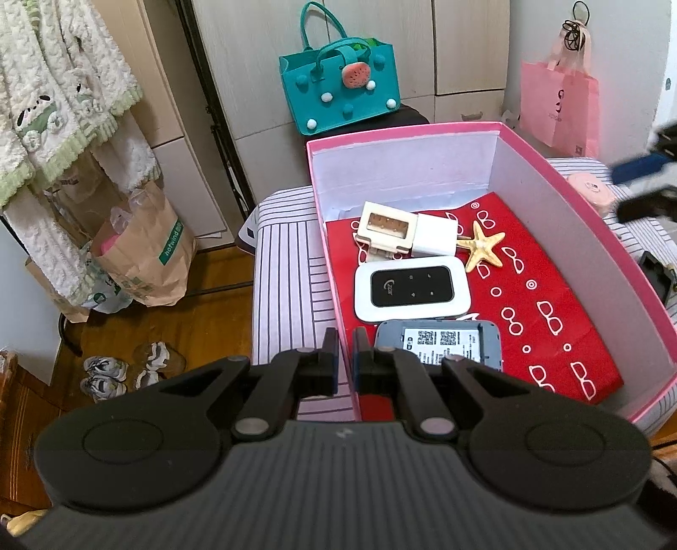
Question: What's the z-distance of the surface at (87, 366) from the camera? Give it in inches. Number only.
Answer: 35.4

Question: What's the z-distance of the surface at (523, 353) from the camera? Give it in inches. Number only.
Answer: 8.1

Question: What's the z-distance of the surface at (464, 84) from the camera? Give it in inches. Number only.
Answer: 37.9

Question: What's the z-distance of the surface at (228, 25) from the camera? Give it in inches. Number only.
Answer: 25.0

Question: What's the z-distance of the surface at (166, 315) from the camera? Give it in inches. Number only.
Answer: 43.3

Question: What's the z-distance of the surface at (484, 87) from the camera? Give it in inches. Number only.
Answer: 38.8

